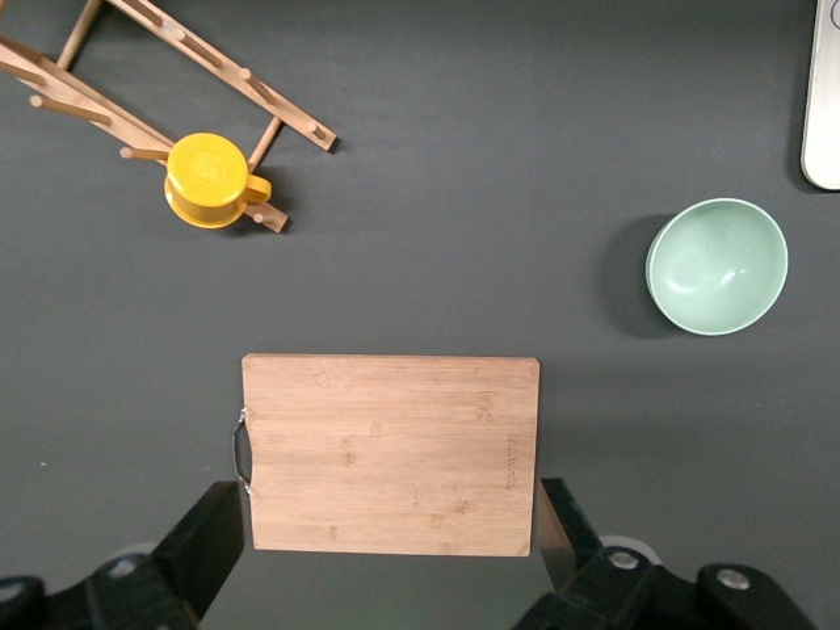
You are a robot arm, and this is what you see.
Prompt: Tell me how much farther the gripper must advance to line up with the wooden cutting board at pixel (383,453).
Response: 16.0in

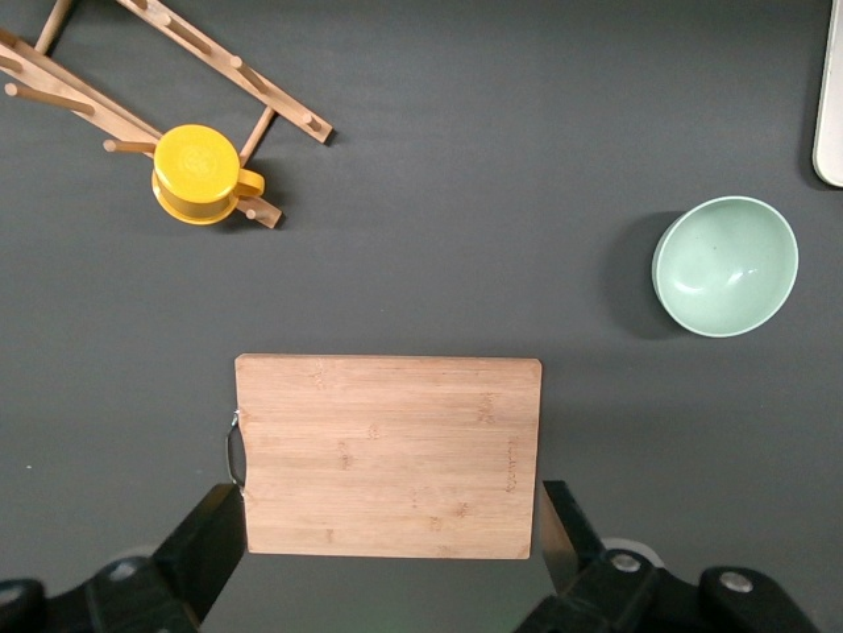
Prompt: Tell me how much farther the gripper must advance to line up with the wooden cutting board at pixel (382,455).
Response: 15.6in

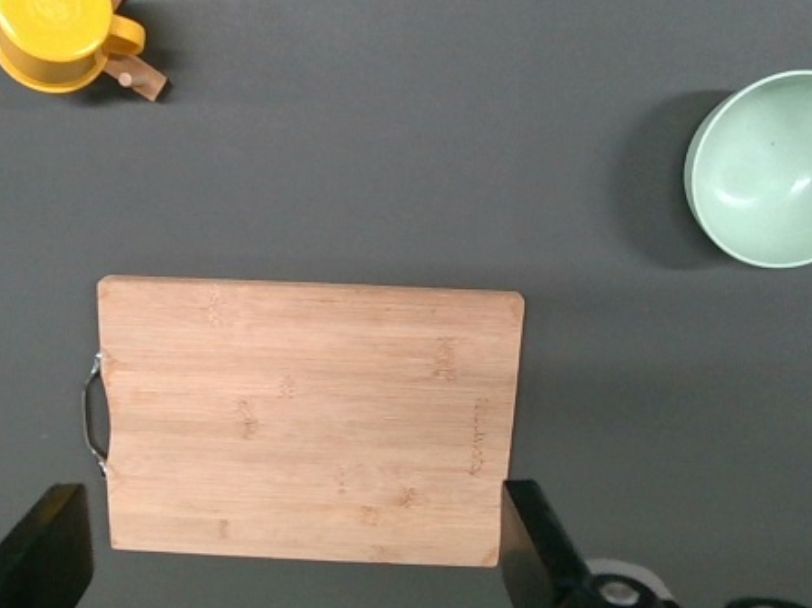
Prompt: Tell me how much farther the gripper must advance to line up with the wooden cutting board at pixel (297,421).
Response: 15.6in

